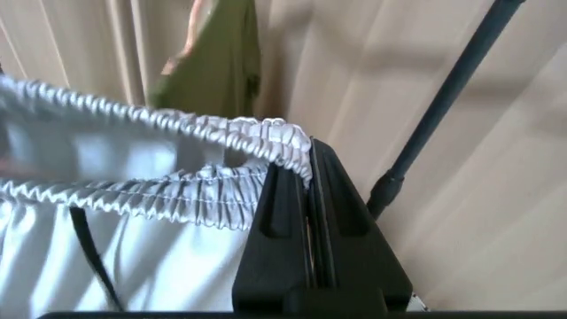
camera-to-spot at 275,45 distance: 0.607 meters
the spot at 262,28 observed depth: 0.584 meters
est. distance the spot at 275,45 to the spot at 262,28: 0.042 meters
